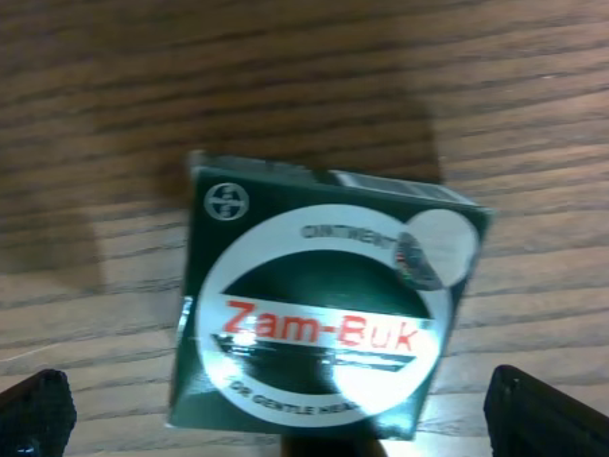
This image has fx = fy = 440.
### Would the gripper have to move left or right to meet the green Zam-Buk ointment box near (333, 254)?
right

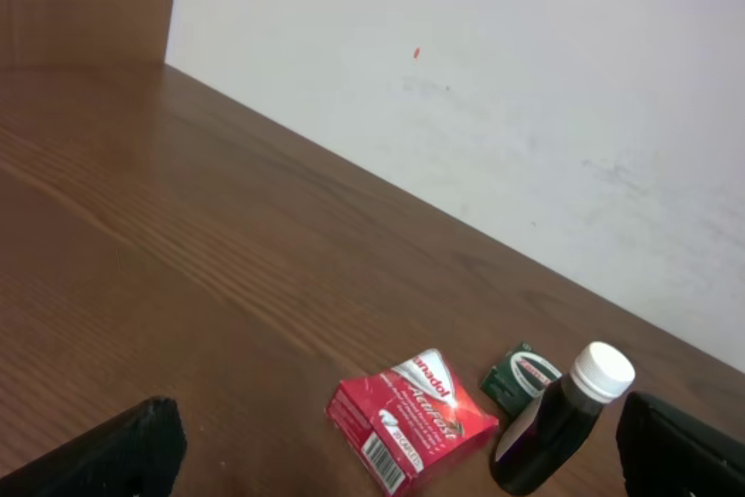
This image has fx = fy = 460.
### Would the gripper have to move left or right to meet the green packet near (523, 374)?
right

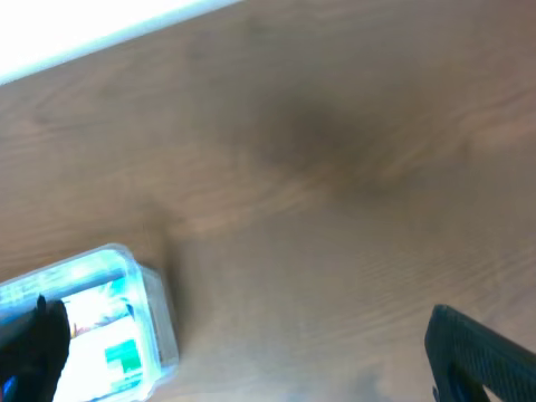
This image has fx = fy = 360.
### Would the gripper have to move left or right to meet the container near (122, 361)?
left

